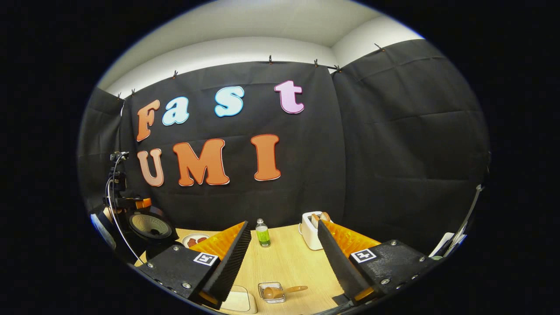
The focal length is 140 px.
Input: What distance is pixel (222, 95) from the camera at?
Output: 77.5 cm.
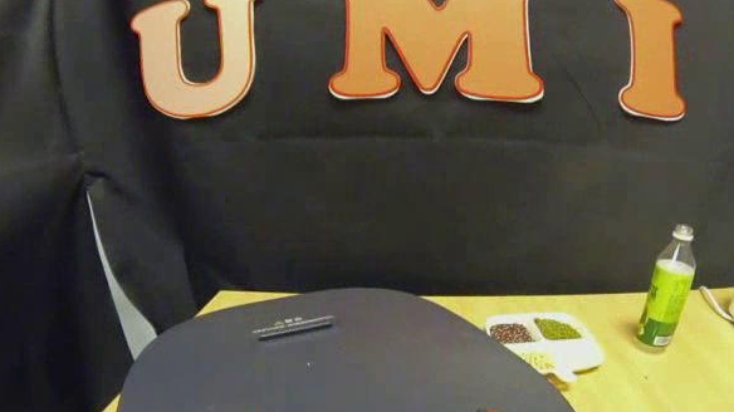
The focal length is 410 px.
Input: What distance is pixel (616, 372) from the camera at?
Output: 42.0 cm.
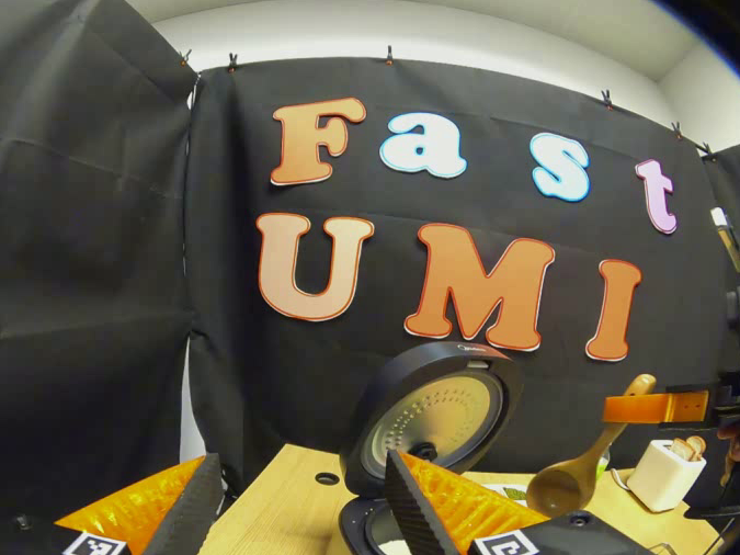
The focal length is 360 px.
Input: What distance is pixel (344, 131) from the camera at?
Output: 96.3 cm.
